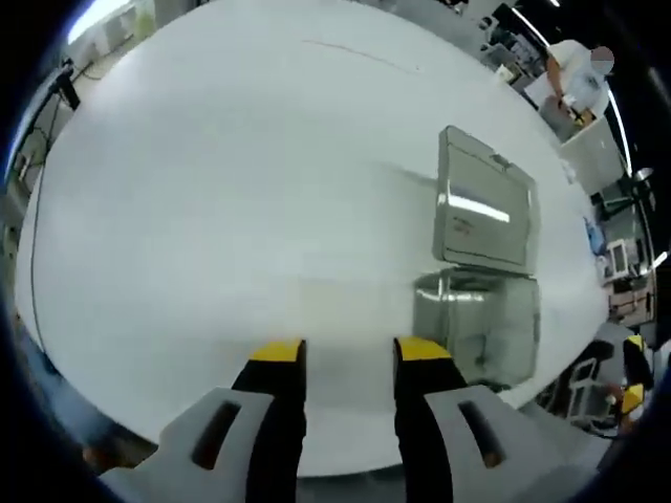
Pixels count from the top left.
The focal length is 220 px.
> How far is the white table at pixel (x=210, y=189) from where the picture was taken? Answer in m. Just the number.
0.162
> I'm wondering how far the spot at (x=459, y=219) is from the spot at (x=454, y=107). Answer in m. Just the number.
0.294
